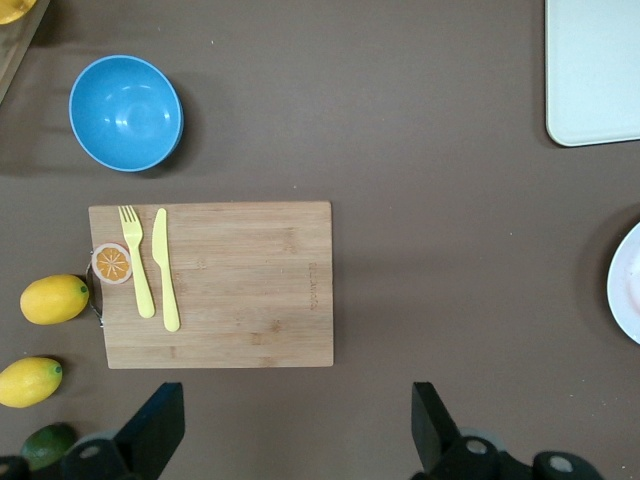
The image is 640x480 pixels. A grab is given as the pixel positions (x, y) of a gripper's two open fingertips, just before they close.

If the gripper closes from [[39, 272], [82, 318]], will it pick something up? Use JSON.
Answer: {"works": true}

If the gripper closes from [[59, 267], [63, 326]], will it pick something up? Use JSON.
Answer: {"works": true}

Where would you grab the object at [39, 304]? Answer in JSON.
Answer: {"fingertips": [[44, 269], [76, 324]]}

